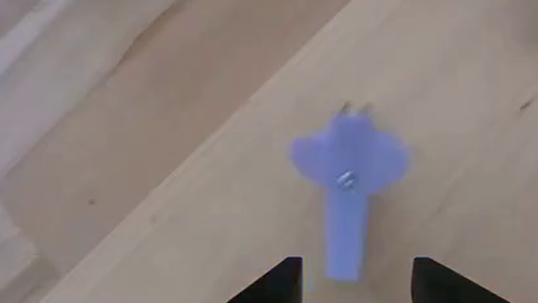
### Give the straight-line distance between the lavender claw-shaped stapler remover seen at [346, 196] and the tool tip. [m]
0.040 m.

